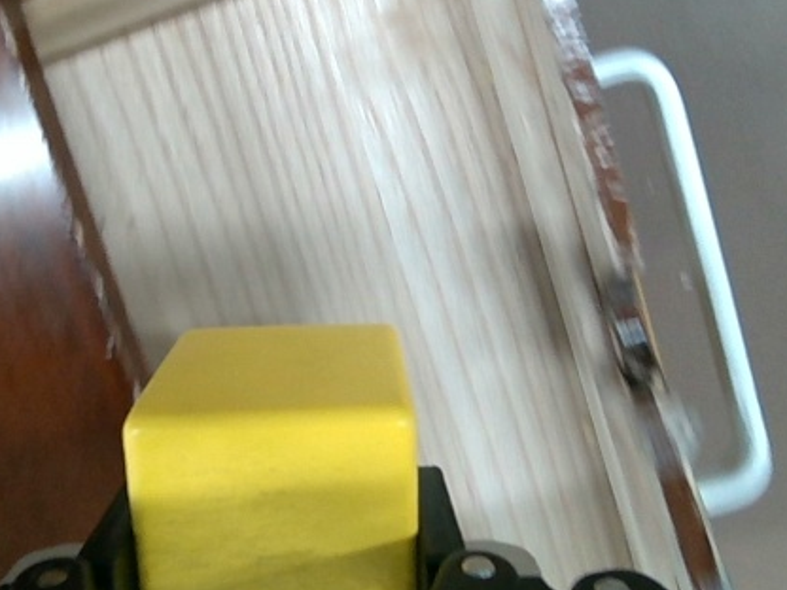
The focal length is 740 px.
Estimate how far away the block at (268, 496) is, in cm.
13.1
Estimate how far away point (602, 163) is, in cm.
20.9
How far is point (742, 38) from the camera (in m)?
0.35
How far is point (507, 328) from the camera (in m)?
0.28
